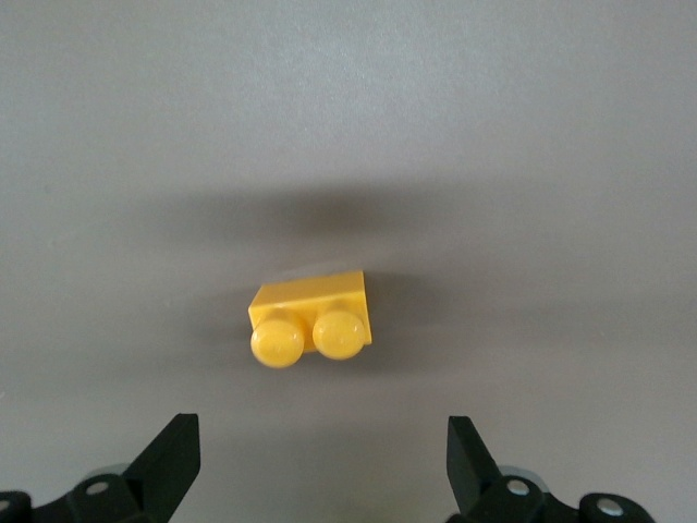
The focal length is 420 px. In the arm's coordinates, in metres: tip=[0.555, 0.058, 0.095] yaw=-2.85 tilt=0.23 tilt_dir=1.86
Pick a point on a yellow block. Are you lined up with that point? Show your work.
Yellow block: at (308, 315)
Spot straight below the gripper: (331, 350)
Error right in the picture ≈ -0.013 m
Error up in the picture ≈ 0.012 m
Picture right, in the arm's axes = (cos(yaw), sin(yaw)) = (cos(-2.85), sin(-2.85)) = (-0.958, -0.287)
Picture up, in the arm's axes = (-sin(yaw), cos(yaw)) = (0.287, -0.958)
Move = error right * picture right + error up * picture up = -0.013 * (-0.958, -0.287) + 0.012 * (0.287, -0.958) = (0.016, -0.008) m
Goal = tip + move = (0.555, 0.058) + (0.016, -0.008) = (0.571, 0.050) m
Distance to move = sqrt(0.016^2 + (-0.008)^2) = 0.018 m
Lined up (within 0.02 m)? 0.018 < 0.02, so yes
